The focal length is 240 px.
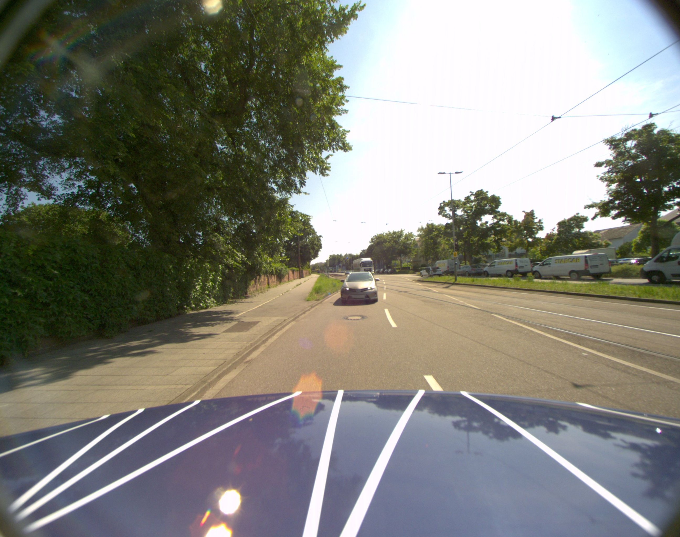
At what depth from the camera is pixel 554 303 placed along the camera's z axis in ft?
30.5

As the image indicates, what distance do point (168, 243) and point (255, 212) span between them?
3228 mm

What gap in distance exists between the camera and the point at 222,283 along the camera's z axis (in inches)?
488

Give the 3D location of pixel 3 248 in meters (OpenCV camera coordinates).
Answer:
(-5.63, -0.37, 3.98)

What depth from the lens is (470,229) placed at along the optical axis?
38.0 meters

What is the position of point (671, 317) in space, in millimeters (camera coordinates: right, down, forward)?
(8958, 1248, 6475)

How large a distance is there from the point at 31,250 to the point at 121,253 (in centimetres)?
196

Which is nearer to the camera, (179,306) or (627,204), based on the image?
(179,306)

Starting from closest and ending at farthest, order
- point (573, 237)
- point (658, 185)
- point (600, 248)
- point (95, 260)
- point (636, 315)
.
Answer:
1. point (95, 260)
2. point (636, 315)
3. point (658, 185)
4. point (600, 248)
5. point (573, 237)

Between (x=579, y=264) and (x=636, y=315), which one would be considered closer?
(x=636, y=315)

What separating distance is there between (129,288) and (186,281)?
2.36 m

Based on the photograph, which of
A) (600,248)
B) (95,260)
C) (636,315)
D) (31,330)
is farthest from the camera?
(600,248)

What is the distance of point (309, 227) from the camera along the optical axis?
193 feet

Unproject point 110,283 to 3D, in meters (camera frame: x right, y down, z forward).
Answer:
(-5.73, 0.29, 5.92)

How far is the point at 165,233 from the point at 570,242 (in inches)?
2337

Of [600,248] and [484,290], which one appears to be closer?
[484,290]

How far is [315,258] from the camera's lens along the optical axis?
218 ft

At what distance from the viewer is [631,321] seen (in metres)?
6.27

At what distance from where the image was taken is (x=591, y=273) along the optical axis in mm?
17231

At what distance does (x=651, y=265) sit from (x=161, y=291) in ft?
79.7

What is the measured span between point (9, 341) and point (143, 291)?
2.93 meters

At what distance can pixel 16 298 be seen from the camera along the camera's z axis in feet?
13.5

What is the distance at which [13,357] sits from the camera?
160 inches
